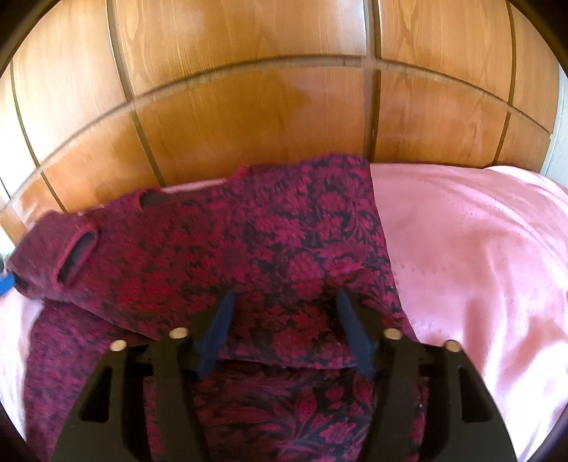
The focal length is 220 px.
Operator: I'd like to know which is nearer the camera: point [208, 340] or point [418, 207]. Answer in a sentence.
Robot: Looking at point [208, 340] and point [418, 207], what sits nearer the lens is point [208, 340].
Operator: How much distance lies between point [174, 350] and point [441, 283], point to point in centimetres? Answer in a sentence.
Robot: Going straight from point [174, 350] to point [441, 283] covers 18.7 cm.
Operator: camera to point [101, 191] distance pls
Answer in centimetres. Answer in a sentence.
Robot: The z-distance from the camera to point [101, 191] is 34.2 cm.
